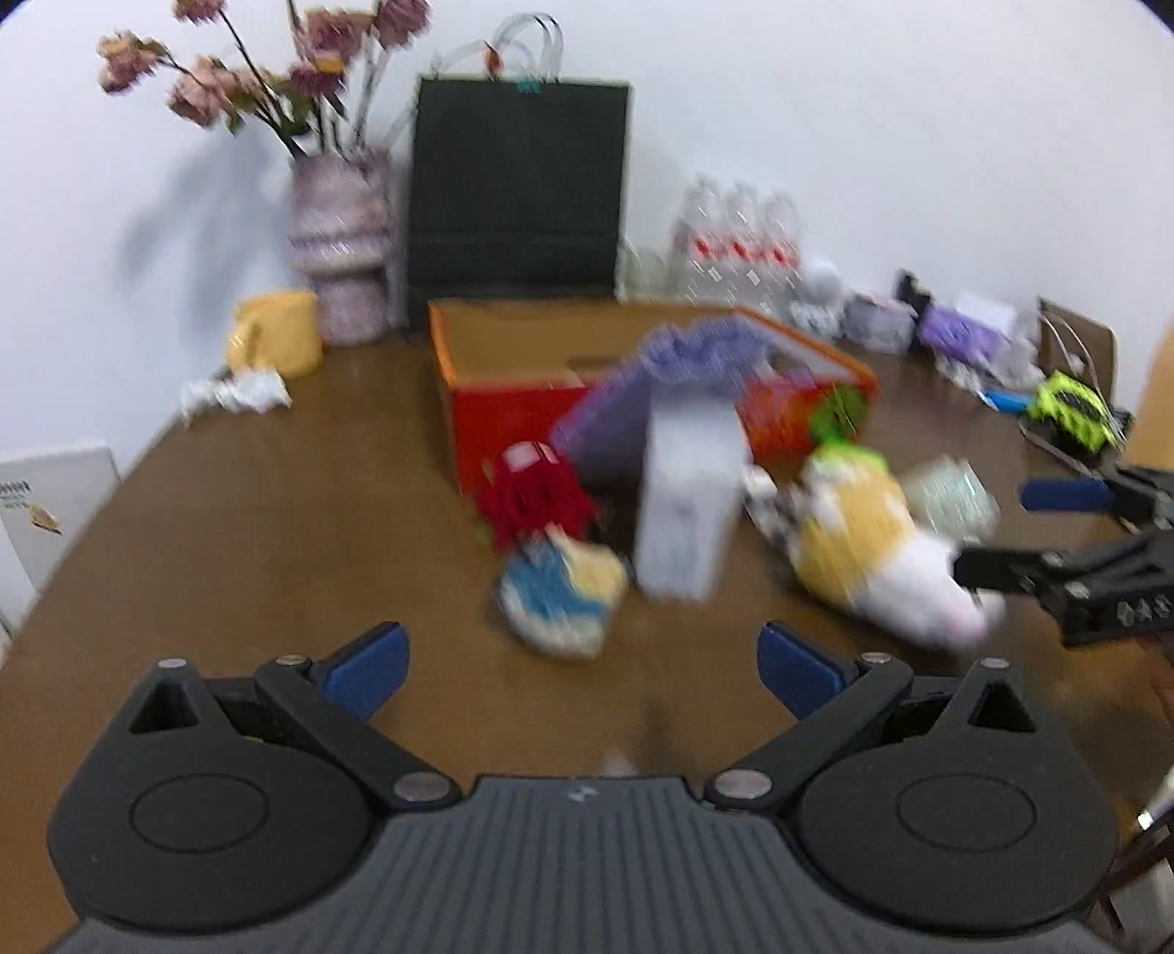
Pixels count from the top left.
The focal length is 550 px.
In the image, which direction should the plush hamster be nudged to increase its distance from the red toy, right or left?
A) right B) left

A

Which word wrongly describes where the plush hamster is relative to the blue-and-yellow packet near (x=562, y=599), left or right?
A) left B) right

A

